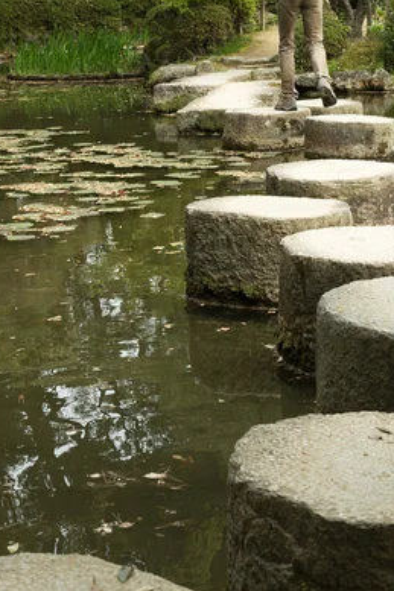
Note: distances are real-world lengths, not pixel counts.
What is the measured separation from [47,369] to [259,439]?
1.77 meters

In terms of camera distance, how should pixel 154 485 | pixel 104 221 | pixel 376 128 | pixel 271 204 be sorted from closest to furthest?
1. pixel 154 485
2. pixel 271 204
3. pixel 104 221
4. pixel 376 128

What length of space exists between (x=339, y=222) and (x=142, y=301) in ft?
2.94

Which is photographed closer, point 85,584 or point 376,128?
point 85,584

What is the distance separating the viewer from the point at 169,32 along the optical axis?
16.7 meters

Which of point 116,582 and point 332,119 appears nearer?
point 116,582

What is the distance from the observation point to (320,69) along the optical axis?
32.3ft

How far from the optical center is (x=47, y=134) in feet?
35.7

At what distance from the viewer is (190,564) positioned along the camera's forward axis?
2753 mm

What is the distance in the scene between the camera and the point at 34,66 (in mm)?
17512

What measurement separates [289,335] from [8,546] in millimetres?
1563

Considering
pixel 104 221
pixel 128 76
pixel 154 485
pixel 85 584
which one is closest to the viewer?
pixel 85 584

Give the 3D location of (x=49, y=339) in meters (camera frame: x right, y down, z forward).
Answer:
(-0.56, 0.17, 4.55)

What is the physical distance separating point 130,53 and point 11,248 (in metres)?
13.2

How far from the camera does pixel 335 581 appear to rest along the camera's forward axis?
2.20 metres

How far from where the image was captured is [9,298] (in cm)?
515

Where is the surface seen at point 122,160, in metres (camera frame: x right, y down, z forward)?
(-0.56, -1.02, 8.95)

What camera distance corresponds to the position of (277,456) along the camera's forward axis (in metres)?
2.45

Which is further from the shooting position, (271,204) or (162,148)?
(162,148)

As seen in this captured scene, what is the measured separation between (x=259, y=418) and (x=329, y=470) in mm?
1284

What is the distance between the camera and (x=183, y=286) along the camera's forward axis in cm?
523

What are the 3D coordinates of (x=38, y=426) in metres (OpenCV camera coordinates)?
(-0.49, 0.40, 3.67)

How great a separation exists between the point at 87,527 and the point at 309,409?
103 cm
